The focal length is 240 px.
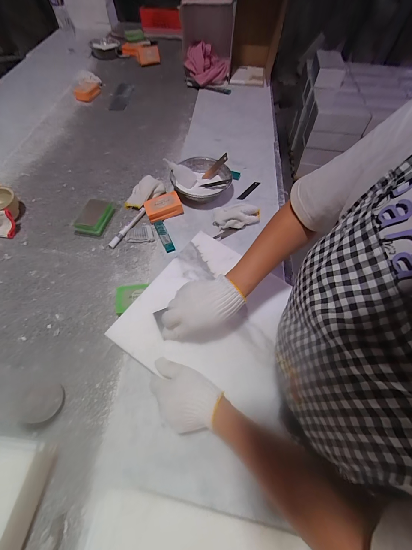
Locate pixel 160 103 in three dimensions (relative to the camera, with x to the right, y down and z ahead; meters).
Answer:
(-0.197, -0.738, 1.041)

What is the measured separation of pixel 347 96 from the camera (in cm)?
155.5

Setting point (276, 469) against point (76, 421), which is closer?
point (276, 469)

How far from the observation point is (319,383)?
0.221 meters

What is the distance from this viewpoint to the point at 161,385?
14.33 inches

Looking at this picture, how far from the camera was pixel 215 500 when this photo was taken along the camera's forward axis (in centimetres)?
34.2

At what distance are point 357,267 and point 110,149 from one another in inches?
33.16

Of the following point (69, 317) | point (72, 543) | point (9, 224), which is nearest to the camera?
point (72, 543)

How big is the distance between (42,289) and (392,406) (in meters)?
0.609

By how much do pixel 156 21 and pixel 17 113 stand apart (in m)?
0.996

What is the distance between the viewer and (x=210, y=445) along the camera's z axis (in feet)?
1.252

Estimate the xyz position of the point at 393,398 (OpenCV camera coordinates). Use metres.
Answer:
(0.129, 0.085, 0.165)

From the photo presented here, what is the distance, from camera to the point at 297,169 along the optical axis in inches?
69.27

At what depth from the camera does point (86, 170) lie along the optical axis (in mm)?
737

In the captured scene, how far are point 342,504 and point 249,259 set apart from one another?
12.34 inches

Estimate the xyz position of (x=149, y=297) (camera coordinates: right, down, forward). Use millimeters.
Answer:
(-110, 45, 469)

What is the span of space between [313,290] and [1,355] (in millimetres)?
553

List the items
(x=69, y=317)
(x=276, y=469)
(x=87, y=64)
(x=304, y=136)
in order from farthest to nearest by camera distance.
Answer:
(x=304, y=136), (x=87, y=64), (x=69, y=317), (x=276, y=469)

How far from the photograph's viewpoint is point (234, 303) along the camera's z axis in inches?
15.44

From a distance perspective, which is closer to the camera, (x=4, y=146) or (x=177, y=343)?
(x=177, y=343)

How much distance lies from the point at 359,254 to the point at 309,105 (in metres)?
1.953

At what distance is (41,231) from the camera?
613 millimetres
